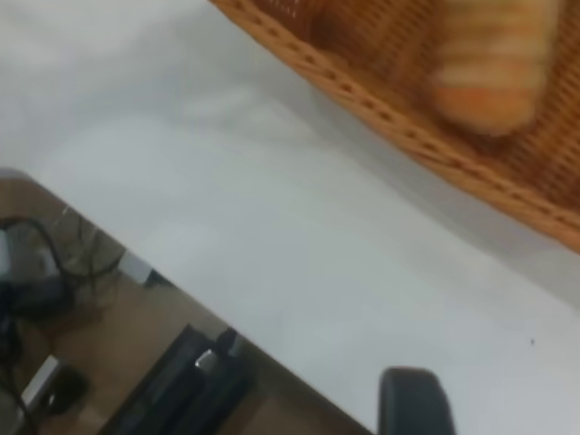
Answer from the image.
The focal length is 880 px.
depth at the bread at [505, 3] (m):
0.447
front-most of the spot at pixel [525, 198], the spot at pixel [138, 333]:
spot at pixel [525, 198]
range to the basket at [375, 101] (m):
0.424
